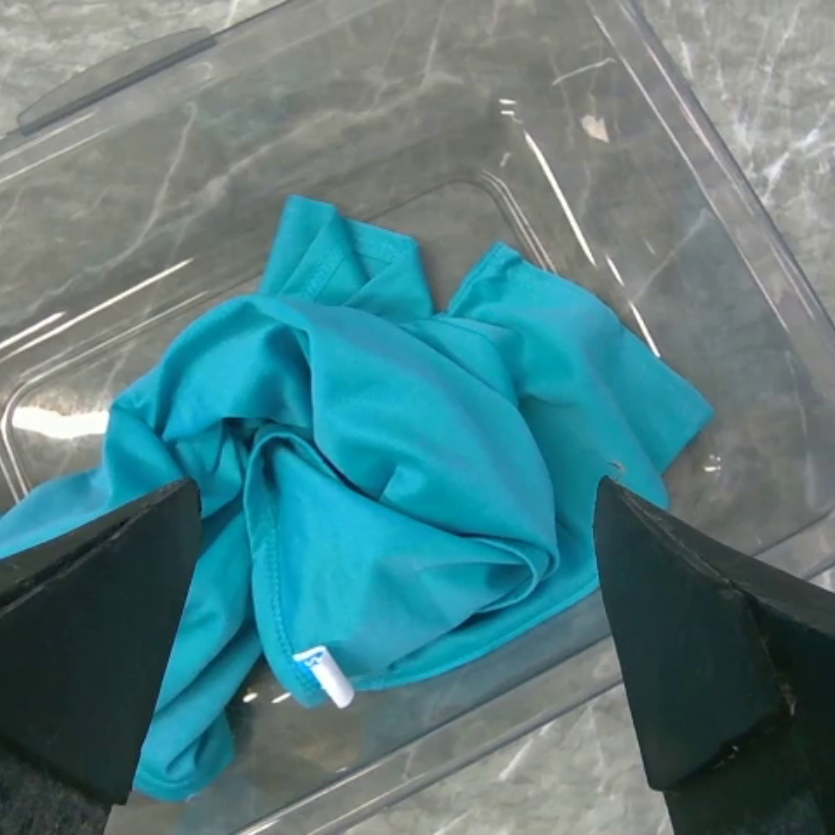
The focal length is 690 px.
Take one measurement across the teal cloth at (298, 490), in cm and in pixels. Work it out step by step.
Physical span ≈ 18.8 cm
Edge pixels: (179, 338), (442, 673)
Span in the image = √((442 − 179)² + (673 − 338)²) = 426 px
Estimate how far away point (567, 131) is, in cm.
37.7
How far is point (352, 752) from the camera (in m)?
0.337
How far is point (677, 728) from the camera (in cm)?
10.1
